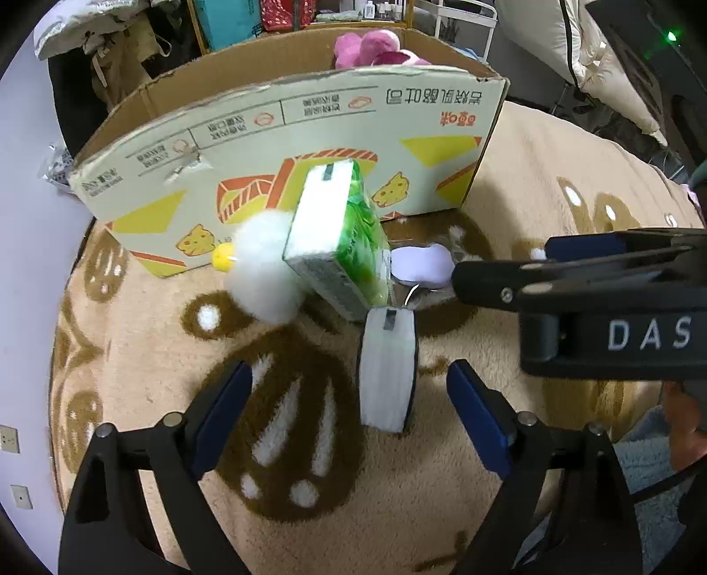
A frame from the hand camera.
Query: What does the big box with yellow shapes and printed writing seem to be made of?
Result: cardboard
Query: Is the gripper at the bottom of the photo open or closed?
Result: open
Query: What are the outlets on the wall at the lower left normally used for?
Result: plugging in electrical devices
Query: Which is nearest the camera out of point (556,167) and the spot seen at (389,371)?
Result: the spot seen at (389,371)
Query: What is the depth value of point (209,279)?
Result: 174 mm
